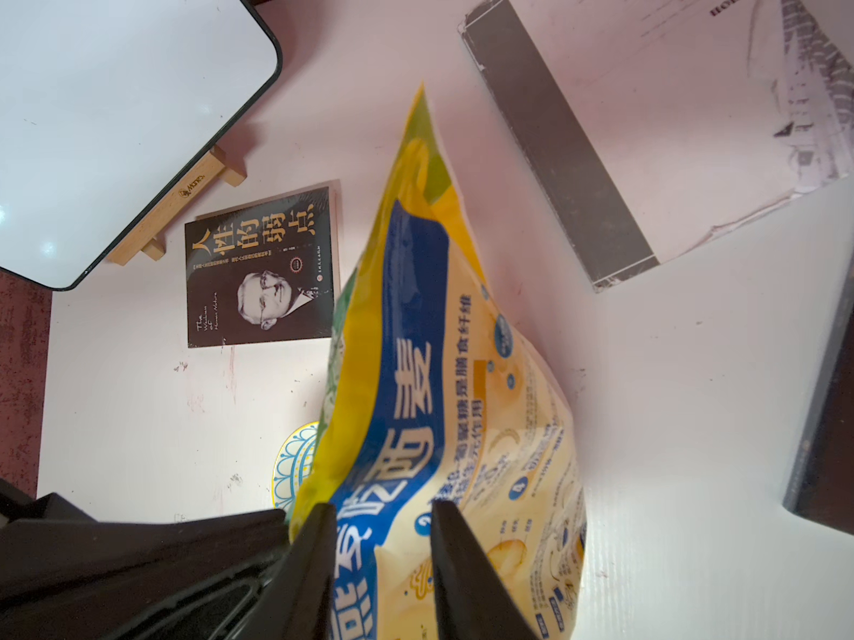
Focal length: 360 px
### Destination is the oat bag @ (447, 418). Moving the dark portrait book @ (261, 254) there: closer to the camera or farther from the camera?
Closer.

### Should the dark portrait book be slid right or left to be centred horizontally, assuming the camera doesn't move?
Right.

### Is the oat bag @ (447, 418) more than 1 centimetre out of line with the gripper's direction of pointing? Return a boolean.
True

### Picture-wise, does getting the oat bag @ (447, 418) to the dark portrait book require moving it down or up?
Up.

